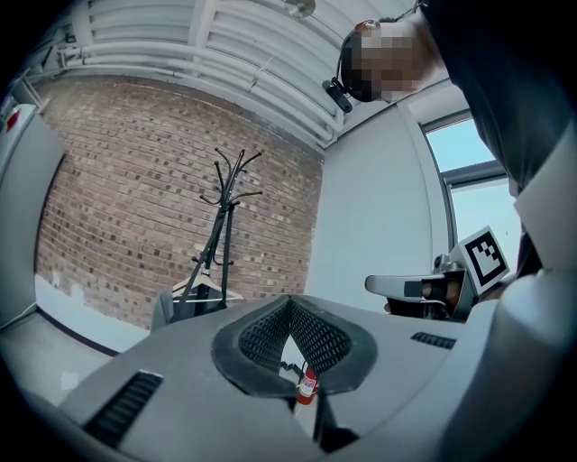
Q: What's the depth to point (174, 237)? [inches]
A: 31.2 in, roughly.
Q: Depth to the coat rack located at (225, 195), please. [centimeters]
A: 72.1 cm.
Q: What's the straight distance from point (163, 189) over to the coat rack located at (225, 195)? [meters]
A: About 0.561 m apart.
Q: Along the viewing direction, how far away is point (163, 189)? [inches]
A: About 30.0 in.
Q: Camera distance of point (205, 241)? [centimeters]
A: Somewhere near 90.7 cm.
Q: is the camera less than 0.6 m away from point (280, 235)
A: no
